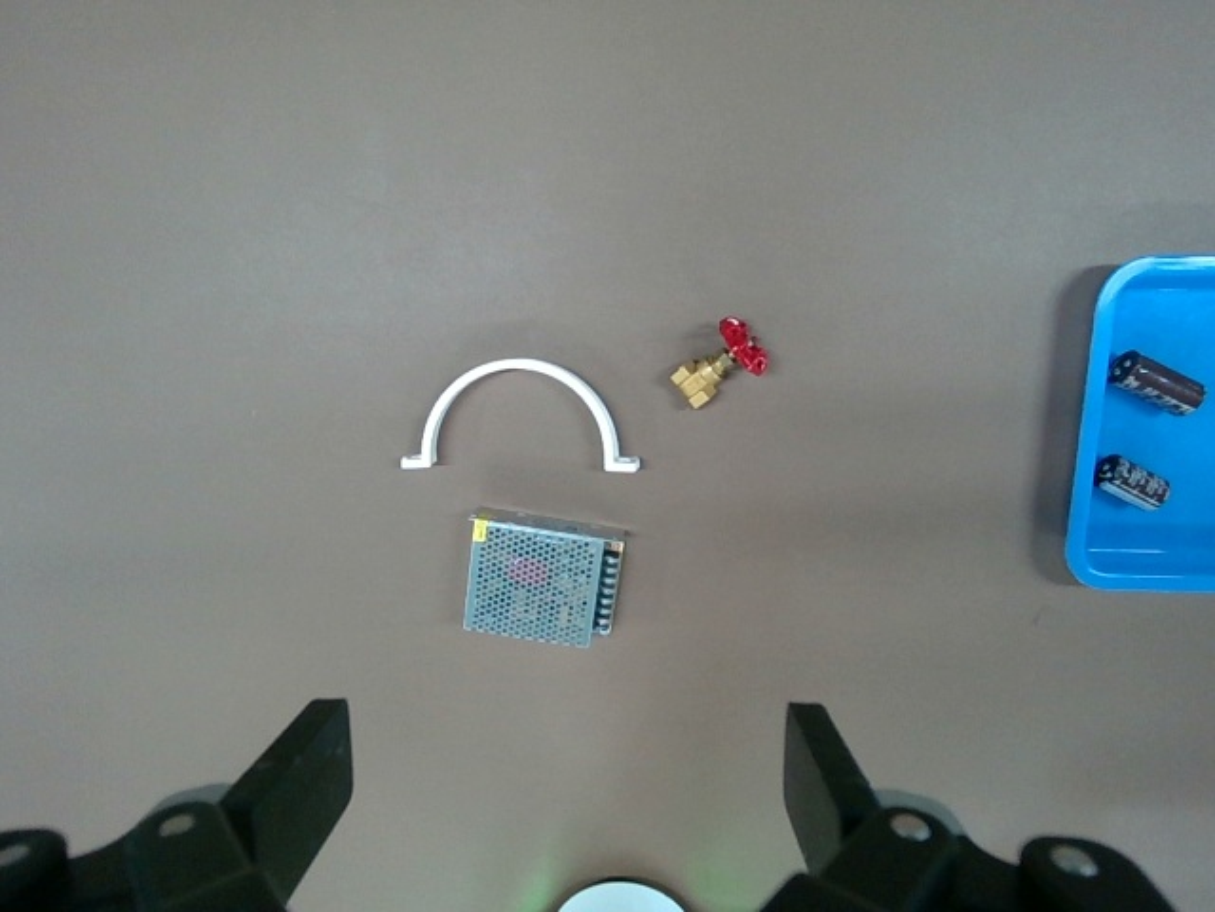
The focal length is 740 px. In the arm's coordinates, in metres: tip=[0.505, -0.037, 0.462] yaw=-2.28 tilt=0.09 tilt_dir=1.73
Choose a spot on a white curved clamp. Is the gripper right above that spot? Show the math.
White curved clamp: pixel (614, 464)
Going straight down, the gripper lands at: (633, 451)
Error right in the image ≈ -0.015 m
Error up in the image ≈ -0.007 m
Image right, in the arm's axes = (cos(yaw), sin(yaw)) = (cos(-2.28), sin(-2.28)) = (-0.651, -0.759)
Image up, in the arm's axes = (-sin(yaw), cos(yaw)) = (0.759, -0.651)
Move = error right · image right + error up · image up = -0.015 · (-0.651, -0.759) + (-0.007) · (0.759, -0.651) = (0.004, 0.016) m
Goal = tip + move = (0.505, -0.037) + (0.004, 0.016) = (0.509, -0.021) m
Distance to move = √(0.004² + 0.016²) = 0.016 m
Lined up (within 0.02 m)? 0.016 < 0.02, so yes
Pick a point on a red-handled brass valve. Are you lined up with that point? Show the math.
Red-handled brass valve: pixel (697, 379)
Going straight down, the gripper lands at: (633, 451)
Error right in the image ≈ 0.054 m
Error up in the image ≈ 0.060 m
Image right, in the arm's axes = (cos(yaw), sin(yaw)) = (cos(-2.28), sin(-2.28)) = (-0.651, -0.759)
Image up, in the arm's axes = (-sin(yaw), cos(yaw)) = (0.759, -0.651)
Move = error right · image right + error up · image up = 0.054 · (-0.651, -0.759) + 0.060 · (0.759, -0.651) = (0.010, -0.080) m
Goal = tip + move = (0.505, -0.037) + (0.010, -0.080) = (0.515, -0.117) m
Distance to move = √(0.010² + (-0.080)²) = 0.081 m
Lined up (within 0.02 m)? 0.081 ≥ 0.02, so no
